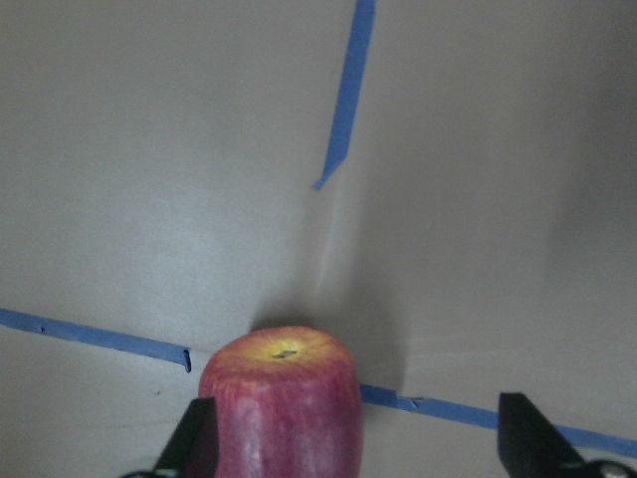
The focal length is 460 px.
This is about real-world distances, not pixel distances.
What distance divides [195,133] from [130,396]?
14.5 cm

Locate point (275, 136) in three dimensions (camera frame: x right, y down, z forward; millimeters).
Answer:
(-22, -49, 223)

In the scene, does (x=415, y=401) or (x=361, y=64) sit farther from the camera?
(x=415, y=401)

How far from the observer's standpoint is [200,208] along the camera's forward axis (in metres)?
0.23

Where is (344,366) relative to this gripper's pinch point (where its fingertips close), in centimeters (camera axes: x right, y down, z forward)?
(-0.1, 0.0, 4.9)

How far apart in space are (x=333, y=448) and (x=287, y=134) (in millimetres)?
142

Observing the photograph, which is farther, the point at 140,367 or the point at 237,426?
the point at 140,367

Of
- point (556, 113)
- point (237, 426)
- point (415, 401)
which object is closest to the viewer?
point (237, 426)

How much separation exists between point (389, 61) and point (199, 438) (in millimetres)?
175

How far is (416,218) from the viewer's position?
0.23m

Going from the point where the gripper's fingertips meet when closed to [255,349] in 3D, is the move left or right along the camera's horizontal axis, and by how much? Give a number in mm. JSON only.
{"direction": "left", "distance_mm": 42}

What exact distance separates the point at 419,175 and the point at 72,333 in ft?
0.65

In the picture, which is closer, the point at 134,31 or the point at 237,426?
the point at 237,426

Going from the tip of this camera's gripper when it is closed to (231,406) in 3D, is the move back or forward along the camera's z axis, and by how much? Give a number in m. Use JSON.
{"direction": "forward", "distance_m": 0.030}

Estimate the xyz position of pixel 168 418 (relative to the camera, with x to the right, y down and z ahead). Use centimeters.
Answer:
(-8.3, 9.8, 25.2)

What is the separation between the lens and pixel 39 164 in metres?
0.23

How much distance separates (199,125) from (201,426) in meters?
0.15

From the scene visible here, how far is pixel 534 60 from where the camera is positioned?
210mm

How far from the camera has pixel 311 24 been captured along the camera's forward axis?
21.4 centimetres

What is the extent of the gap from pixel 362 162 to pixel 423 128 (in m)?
0.03

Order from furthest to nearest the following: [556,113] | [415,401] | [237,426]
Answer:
[415,401]
[556,113]
[237,426]

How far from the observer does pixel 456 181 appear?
221 mm

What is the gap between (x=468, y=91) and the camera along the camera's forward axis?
0.702ft

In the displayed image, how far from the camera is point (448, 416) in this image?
0.24m

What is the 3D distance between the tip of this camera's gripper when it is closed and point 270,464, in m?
0.05

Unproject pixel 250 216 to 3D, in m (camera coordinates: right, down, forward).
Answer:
(-0.035, -0.011, 0.230)

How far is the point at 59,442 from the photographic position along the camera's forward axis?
0.26 metres
